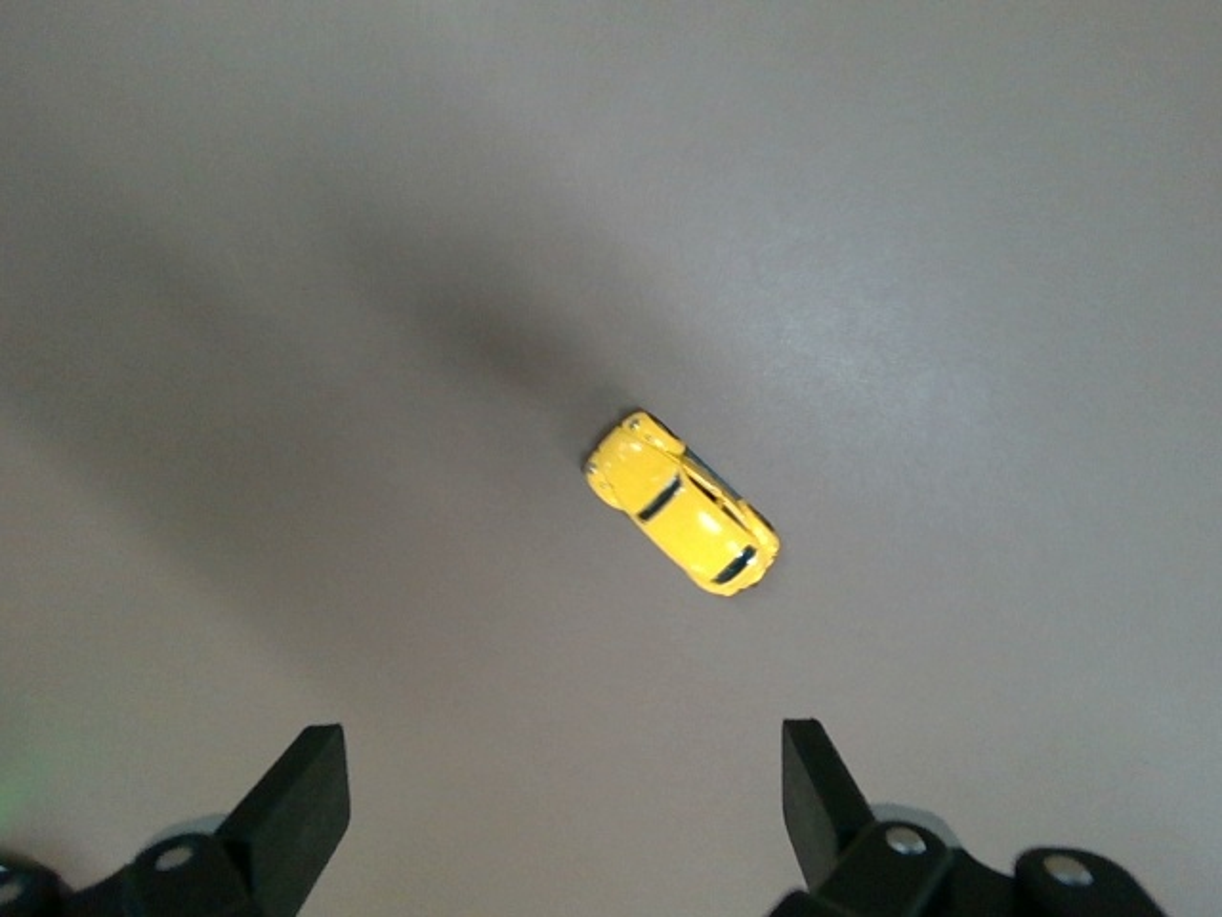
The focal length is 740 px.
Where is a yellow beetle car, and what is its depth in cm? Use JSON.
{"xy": [642, 469], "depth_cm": 35.7}
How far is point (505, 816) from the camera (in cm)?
43.8
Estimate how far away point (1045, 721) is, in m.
0.395
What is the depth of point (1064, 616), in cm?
38.1
